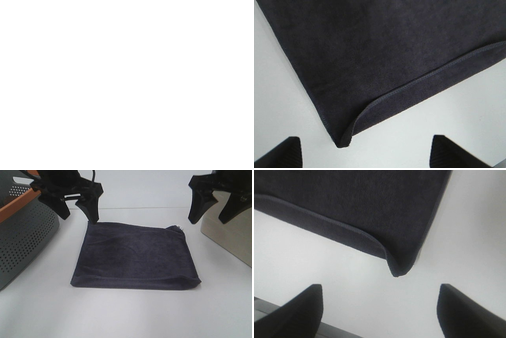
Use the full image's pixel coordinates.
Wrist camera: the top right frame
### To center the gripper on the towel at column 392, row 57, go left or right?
Right

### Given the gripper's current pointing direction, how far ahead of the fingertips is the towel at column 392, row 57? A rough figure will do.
Roughly 7 inches

